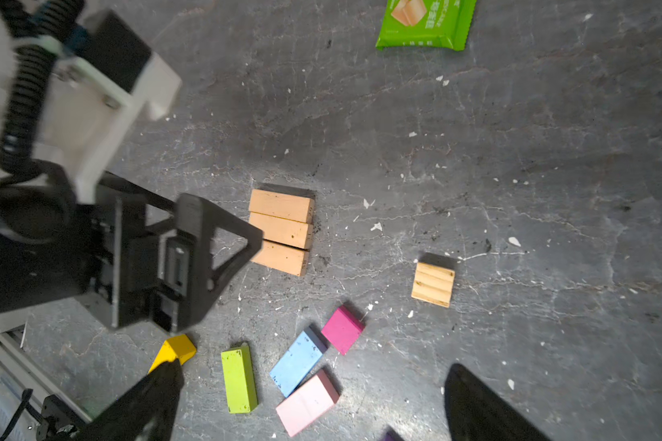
1. If the light blue block located at <305, 351> were pushed straight away from the small tan cube located at <432, 287>, which way would it move from the camera's view, left or right?
Left.
2. Name the side of the small tan cube located at <432, 287> where the light blue block located at <305, 351> isn't, right or left.
Right.
3. A hand sweeping in sideways from the left side of the frame would come level with which one first, the pink block located at <316, 395> or the yellow block located at <179, 348>?
The yellow block.
4. Which direction should the yellow block located at <179, 348> be nudged, left or right, to bring it sideways toward the pink block located at <316, 395> in the picture?
Right.
